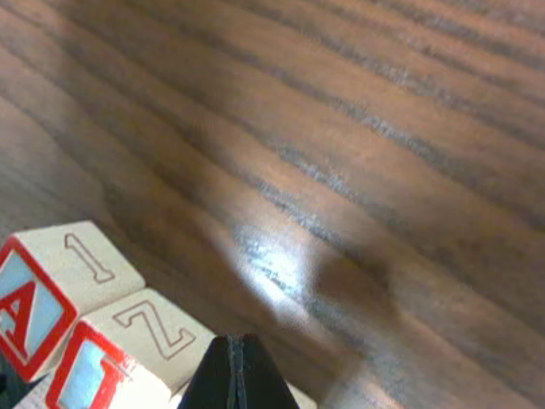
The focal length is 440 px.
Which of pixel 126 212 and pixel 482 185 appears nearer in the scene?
pixel 482 185

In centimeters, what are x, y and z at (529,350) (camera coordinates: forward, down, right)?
(10.2, 3.2, 5.7)

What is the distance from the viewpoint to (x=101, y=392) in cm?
10.1

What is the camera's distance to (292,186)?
0.378 feet

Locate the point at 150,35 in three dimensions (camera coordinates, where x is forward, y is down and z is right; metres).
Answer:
(0.124, -0.049, -0.036)

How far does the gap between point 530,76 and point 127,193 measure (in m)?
0.107

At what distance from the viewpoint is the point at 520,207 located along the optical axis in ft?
0.329

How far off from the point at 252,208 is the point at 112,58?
6.3 cm

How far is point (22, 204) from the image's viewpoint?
14.5cm

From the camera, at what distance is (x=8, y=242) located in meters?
0.108

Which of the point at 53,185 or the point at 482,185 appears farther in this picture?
the point at 53,185

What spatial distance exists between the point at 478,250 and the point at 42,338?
4.24 inches

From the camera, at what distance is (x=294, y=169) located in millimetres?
115

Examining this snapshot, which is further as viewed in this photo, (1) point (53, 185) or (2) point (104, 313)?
(1) point (53, 185)

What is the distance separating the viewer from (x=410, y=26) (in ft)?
0.342

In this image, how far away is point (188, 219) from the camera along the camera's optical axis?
125 mm

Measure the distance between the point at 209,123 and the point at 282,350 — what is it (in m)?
0.065

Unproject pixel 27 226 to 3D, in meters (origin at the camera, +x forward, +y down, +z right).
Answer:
(0.145, 0.008, -0.085)

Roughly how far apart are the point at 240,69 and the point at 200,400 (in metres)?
0.083

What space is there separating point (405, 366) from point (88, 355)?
78mm

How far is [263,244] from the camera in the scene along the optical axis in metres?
0.119
